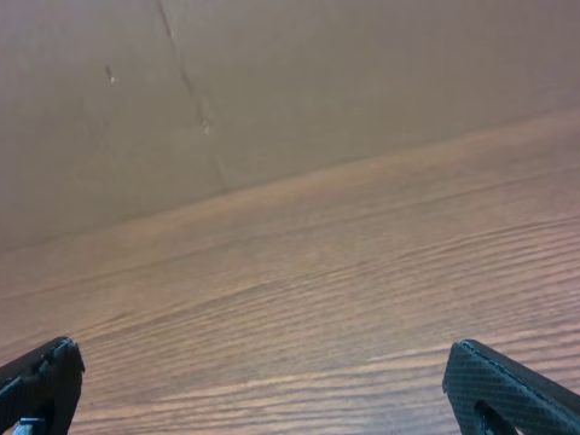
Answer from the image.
The distance between the lens and the spot at pixel <115, 187> is 618 mm.
The camera is separated from the spot at pixel <180, 54> by 528 mm.
The spot at pixel <119, 38> lies at roughly 511 mm from the camera.
Between the spot at pixel <76, 220> and the spot at pixel <276, 405>, the more distant from the lens is the spot at pixel <76, 220>.
From the viewpoint of this photo, the spot at pixel <336, 74> is 557 mm away.
The camera's distance to the spot at pixel <431, 18> comes out to 532 mm.
The direct distance between the spot at pixel <119, 38> and the spot at pixel <115, 187> works out to 228 mm.
Straight-line distance, the spot at pixel <276, 405> to the spot at pixel <180, 54>: 457 mm.
